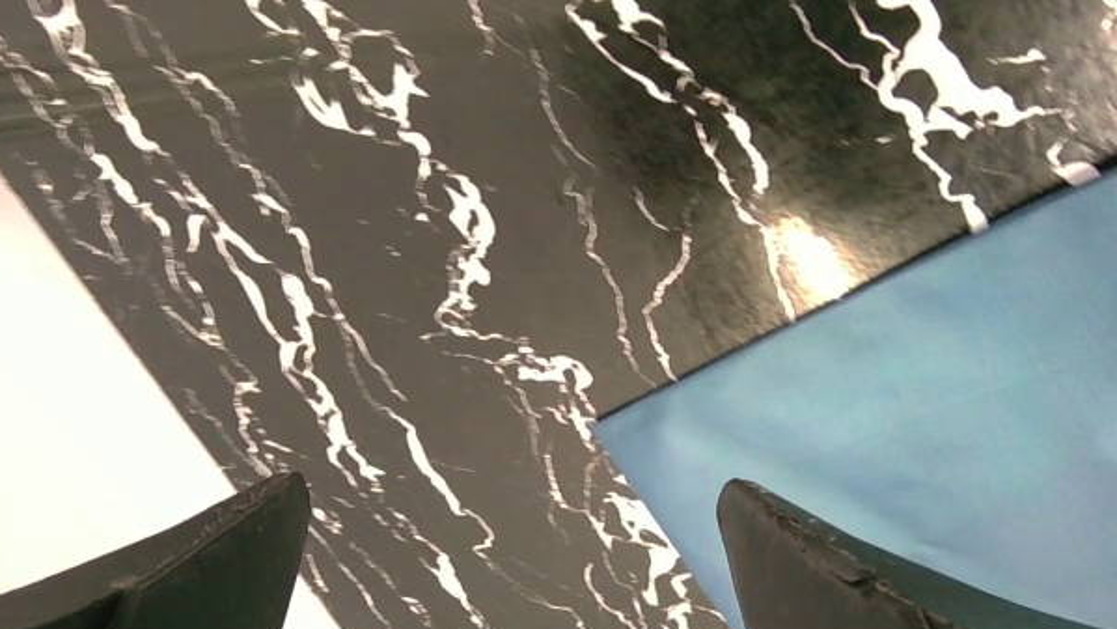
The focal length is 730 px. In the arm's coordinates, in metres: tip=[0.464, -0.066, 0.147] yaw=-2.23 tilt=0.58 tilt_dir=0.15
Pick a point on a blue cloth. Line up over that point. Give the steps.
Blue cloth: pixel (933, 415)
Going straight down, the gripper lands at: (681, 295)
Offset right in the picture: about 0.087 m
Offset up in the picture: about -0.025 m
Picture right, in the arm's axes = (cos(yaw), sin(yaw)) = (cos(-2.23), sin(-2.23)) = (-0.612, -0.790)
Picture up, in the arm's axes = (-sin(yaw), cos(yaw)) = (0.790, -0.612)
Move = offset right * picture right + offset up * picture up = 0.087 * (-0.612, -0.790) + (-0.025) * (0.790, -0.612) = (-0.073, -0.053) m
Target = tip + move = (0.464, -0.066) + (-0.073, -0.053) = (0.391, -0.119) m
Length of the move = sqrt((-0.073)^2 + (-0.053)^2) = 0.090 m
Lined up already (within 0.02 m)? 0.090 >= 0.02, so no
